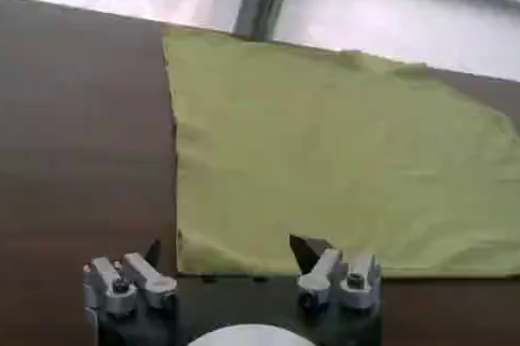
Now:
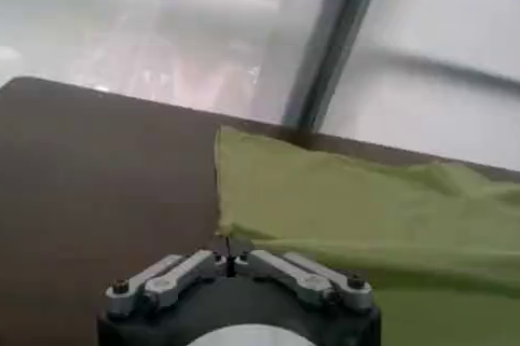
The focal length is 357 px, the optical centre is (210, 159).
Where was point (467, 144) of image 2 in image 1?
[398, 45]
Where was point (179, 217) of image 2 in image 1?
[122, 108]
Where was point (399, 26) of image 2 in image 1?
out of view
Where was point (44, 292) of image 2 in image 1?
[14, 161]
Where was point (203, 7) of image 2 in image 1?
out of view
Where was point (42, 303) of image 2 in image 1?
[13, 168]
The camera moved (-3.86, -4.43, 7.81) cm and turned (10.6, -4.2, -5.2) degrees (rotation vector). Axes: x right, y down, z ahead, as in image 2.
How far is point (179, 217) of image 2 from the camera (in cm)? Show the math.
In image 1: (122, 108)
Lens distortion: small
With the camera's turn undone = (122, 108) rotated by (-10.6, 4.2, 5.2) degrees = (152, 168)
Disparity in y = 168 − 217 = -49 px
Pixels from centre = 168 − 159 = 9 px
Depth = (focal length × move down − pixels from centre × move ahead) ÷ disparity = (357 × (-4.43) − 9 × 7.81) ÷ (-49) = (-1581.51 − 70.29) ÷ (-49) = -1651.8 ÷ (-49) = 33.7 cm
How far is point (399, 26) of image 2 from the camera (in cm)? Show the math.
In image 1: out of view, so can't triangulate
Depth ≈ 71.5 cm
